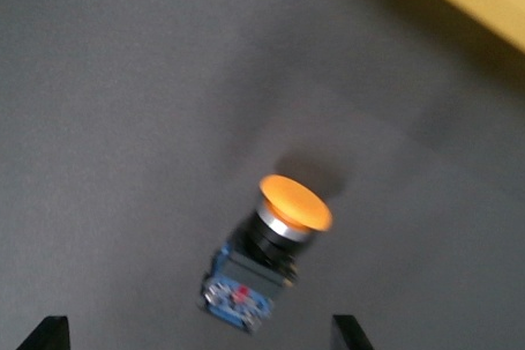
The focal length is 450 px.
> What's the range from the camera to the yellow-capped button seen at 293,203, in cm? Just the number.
20.9
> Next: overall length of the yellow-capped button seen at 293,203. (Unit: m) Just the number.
0.039
